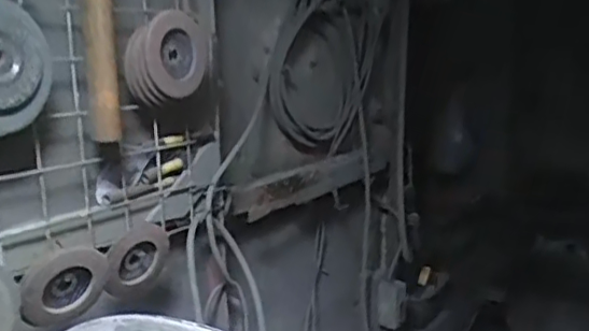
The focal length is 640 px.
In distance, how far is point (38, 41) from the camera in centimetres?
60.9

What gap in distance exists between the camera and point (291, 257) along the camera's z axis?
46.58 inches

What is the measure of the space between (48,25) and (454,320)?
1.340m

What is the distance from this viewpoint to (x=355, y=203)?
4.087 ft

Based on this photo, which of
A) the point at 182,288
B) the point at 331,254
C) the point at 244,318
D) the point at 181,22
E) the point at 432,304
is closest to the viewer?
the point at 181,22

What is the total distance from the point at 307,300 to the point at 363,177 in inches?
10.19

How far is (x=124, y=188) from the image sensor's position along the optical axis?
29.18 inches

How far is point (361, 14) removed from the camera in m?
1.233

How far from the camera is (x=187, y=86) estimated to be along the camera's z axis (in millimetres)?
721

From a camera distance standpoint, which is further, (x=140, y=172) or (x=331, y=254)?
(x=331, y=254)

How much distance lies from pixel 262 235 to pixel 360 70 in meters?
0.370

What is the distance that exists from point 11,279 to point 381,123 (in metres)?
0.829

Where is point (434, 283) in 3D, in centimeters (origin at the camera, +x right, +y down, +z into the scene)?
(36.0, 30.3, 163.7)

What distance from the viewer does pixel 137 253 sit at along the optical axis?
0.738 m

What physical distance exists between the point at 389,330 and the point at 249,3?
2.462 feet

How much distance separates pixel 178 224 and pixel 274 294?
418 millimetres

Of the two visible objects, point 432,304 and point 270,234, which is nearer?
point 270,234

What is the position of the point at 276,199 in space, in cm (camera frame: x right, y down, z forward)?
(-2.9, 5.4, 102.6)

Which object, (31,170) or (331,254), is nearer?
(31,170)

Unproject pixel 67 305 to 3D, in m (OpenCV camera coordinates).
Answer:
(-0.240, 0.148, 0.674)

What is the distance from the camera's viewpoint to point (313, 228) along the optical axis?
1189 millimetres

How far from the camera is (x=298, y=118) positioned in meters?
1.110

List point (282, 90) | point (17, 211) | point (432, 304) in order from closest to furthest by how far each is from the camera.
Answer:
point (17, 211) → point (282, 90) → point (432, 304)
